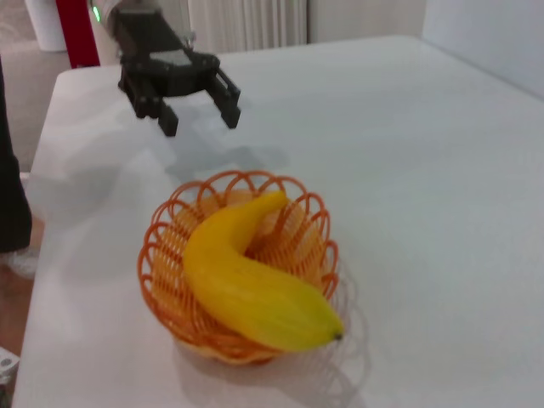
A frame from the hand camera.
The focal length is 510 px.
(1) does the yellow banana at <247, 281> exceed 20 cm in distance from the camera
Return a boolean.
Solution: true
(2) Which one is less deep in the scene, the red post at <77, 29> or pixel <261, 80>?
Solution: It's pixel <261, 80>.
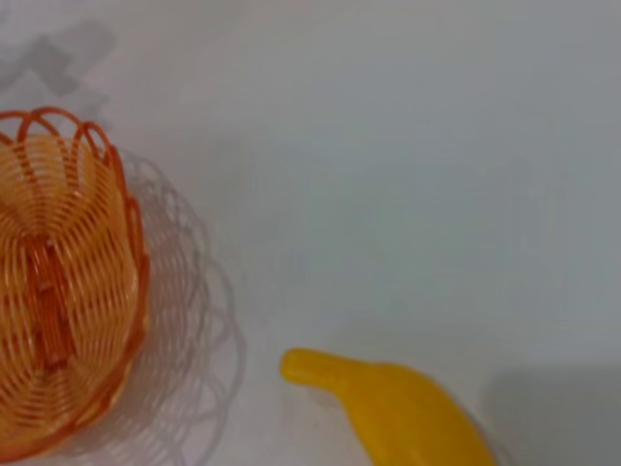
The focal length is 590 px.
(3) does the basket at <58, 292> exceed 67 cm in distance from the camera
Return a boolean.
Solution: false
